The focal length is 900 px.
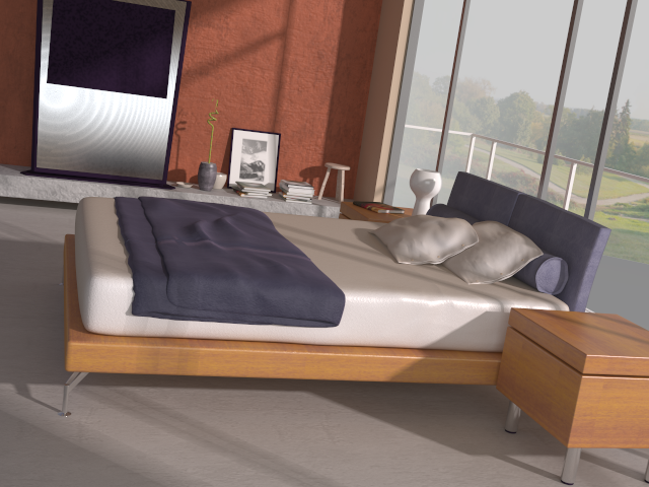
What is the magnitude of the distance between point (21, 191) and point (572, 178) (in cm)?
436

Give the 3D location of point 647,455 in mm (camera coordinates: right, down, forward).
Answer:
(1460, 956, 4016)

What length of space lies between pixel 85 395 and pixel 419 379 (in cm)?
144

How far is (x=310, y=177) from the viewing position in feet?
28.2

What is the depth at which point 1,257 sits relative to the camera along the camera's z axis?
5834mm

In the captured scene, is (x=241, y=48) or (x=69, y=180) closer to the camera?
(x=69, y=180)

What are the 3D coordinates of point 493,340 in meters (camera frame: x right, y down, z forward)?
(0.78, 0.45, 4.12)

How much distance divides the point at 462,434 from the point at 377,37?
5.29 m

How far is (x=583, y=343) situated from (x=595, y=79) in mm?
21244

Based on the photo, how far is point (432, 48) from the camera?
2502cm

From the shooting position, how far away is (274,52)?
8235 millimetres

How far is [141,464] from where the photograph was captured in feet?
10.7

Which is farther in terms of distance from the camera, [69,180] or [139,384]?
[69,180]

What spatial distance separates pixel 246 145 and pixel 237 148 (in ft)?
0.29

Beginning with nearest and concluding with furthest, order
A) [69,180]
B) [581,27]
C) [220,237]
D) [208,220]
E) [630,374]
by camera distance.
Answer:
[630,374] → [220,237] → [208,220] → [69,180] → [581,27]

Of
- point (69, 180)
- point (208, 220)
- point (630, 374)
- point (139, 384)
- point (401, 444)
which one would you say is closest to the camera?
point (630, 374)

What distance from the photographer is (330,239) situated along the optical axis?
4.94m

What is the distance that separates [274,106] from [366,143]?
0.94 metres

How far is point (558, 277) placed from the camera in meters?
4.36

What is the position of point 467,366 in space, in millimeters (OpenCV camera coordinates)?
(650, 558, 4047)

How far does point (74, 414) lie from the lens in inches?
142

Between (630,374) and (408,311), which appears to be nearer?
(630,374)

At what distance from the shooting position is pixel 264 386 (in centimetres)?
421
